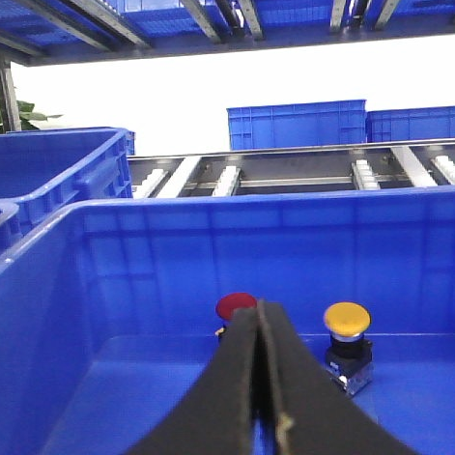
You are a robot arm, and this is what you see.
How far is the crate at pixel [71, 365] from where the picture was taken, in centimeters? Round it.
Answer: Around 45 cm.
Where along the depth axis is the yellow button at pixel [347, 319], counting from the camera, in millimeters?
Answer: It's roughly 404 mm from the lens.
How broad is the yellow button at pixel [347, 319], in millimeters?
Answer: It's about 38 mm across.
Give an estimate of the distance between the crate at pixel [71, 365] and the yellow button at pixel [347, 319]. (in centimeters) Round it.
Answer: Approximately 26 cm.
